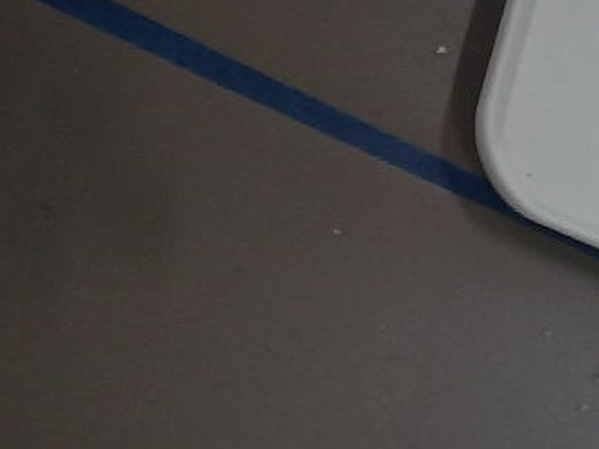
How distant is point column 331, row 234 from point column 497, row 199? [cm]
about 7 cm
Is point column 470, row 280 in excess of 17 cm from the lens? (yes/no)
yes
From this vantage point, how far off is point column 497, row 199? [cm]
about 32 cm
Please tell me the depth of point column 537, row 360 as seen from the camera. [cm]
about 32 cm
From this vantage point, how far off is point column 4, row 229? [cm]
about 27 cm
